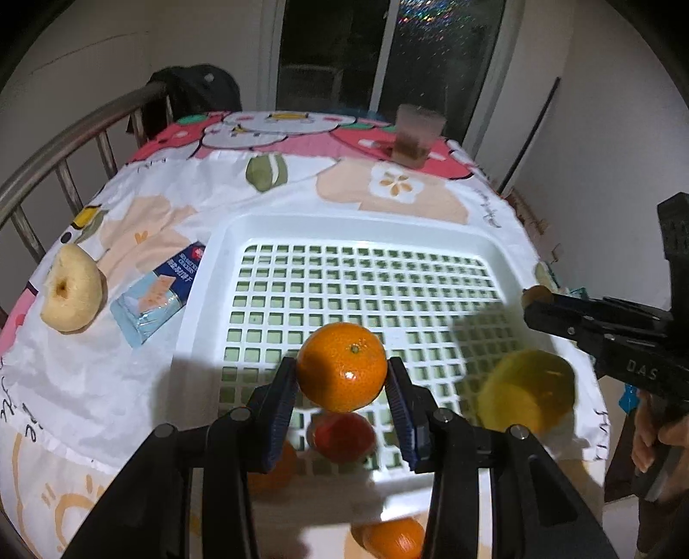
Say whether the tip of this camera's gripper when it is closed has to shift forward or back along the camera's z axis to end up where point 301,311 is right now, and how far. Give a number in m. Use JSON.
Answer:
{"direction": "forward", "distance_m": 0.079}

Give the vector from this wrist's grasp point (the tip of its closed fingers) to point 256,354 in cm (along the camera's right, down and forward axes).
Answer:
(-6.0, 0.7, 5.1)

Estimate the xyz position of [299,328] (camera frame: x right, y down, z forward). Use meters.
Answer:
(-0.031, 0.025, 0.199)

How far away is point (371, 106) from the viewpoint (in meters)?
1.520

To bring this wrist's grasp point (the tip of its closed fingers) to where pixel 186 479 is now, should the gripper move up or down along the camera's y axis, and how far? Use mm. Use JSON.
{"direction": "down", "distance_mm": 18}

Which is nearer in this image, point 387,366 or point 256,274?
point 387,366

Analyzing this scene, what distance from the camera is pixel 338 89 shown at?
1487 mm

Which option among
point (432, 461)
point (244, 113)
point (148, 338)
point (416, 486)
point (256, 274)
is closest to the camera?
point (432, 461)

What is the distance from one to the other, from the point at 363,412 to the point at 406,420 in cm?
10.0

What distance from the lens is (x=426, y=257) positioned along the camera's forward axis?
0.270 m

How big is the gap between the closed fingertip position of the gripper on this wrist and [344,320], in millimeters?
81

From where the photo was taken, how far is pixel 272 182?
325 mm

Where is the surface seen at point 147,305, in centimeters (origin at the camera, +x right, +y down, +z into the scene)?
(-16.1, 0.8, 17.9)

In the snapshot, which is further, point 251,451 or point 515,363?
point 515,363

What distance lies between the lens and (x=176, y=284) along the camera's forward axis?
7.86 inches

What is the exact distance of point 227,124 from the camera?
0.503 m

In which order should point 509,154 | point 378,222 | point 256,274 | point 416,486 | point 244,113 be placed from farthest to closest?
point 509,154, point 244,113, point 378,222, point 256,274, point 416,486

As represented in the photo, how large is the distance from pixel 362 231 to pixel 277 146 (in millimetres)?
304

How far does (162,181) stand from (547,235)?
197.1cm

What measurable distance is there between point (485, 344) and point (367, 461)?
146 millimetres

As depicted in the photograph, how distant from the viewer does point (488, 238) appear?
0.902ft

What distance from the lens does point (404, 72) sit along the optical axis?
1279 millimetres

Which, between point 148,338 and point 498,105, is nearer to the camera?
point 148,338

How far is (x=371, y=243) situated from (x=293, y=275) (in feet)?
0.289

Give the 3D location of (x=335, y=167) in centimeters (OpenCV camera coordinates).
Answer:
(-0.6, -17.9, 33.8)

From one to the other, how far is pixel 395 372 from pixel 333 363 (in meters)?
0.026

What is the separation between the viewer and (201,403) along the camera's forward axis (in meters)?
0.145
